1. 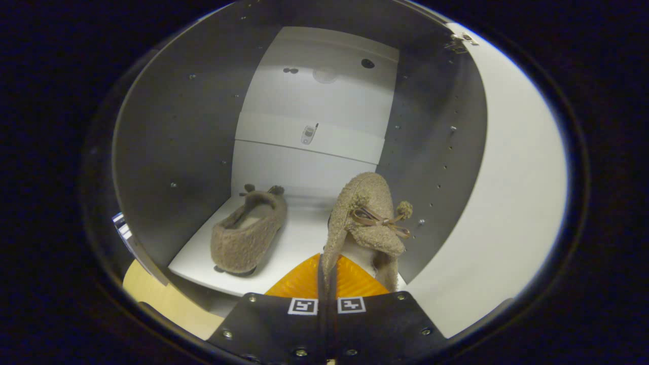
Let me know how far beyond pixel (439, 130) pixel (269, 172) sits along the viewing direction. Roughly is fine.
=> 0.17m
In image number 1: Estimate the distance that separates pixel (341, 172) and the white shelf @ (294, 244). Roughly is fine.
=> 0.22m
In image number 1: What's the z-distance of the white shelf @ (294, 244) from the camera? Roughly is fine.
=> 0.26m
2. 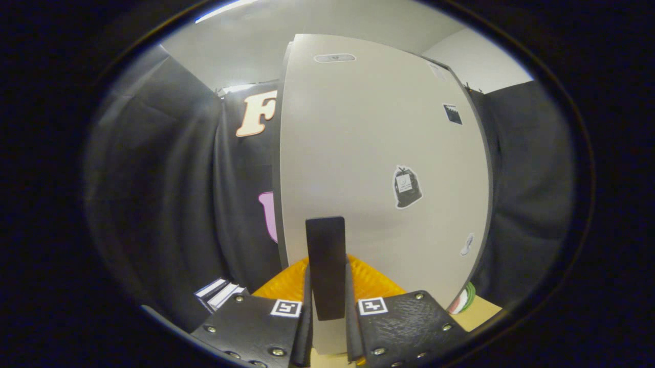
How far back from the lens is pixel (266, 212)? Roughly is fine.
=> 0.76m
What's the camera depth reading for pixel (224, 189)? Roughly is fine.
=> 0.73m
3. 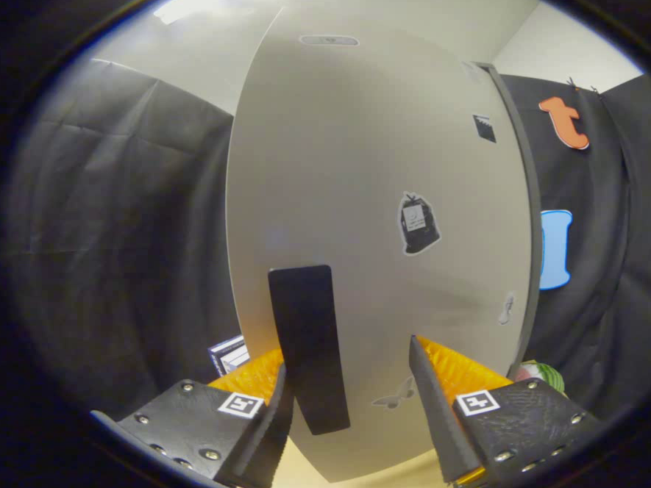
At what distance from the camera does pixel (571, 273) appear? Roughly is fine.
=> 0.51m
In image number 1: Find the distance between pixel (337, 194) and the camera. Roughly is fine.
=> 0.41m
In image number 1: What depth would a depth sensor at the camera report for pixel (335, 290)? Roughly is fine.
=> 0.08m
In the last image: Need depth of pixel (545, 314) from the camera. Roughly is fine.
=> 0.58m
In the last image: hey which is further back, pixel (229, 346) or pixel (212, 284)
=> pixel (212, 284)
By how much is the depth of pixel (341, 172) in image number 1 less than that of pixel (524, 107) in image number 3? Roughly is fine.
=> 0.12m
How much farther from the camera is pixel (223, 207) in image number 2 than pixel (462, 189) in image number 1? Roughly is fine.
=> 0.56m
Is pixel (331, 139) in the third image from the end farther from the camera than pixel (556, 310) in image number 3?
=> no
